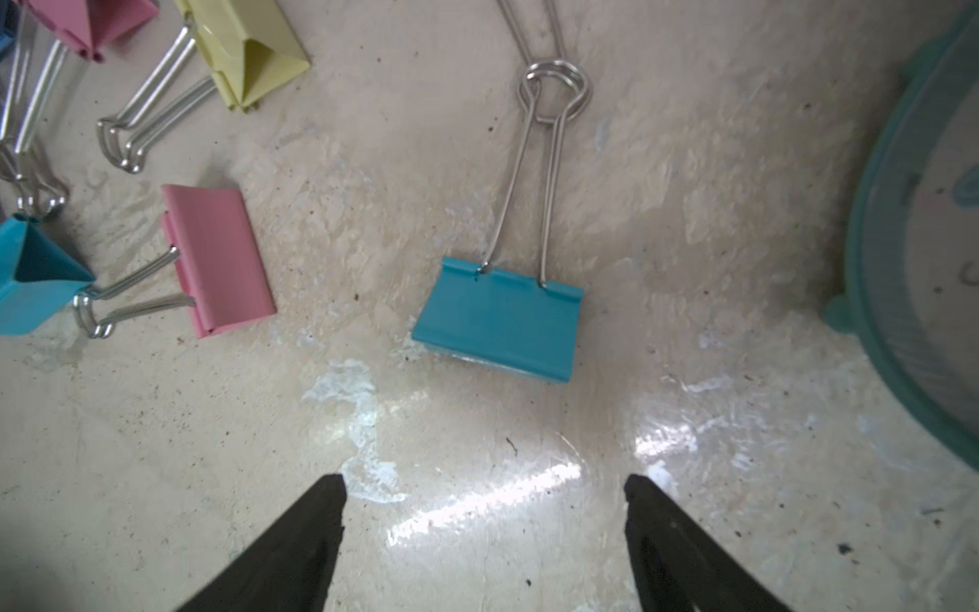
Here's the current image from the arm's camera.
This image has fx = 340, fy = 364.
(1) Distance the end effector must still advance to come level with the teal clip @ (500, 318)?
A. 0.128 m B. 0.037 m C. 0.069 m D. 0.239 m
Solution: B
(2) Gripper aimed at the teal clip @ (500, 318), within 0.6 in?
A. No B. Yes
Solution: A
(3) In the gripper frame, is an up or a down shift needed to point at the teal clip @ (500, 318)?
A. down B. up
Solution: B
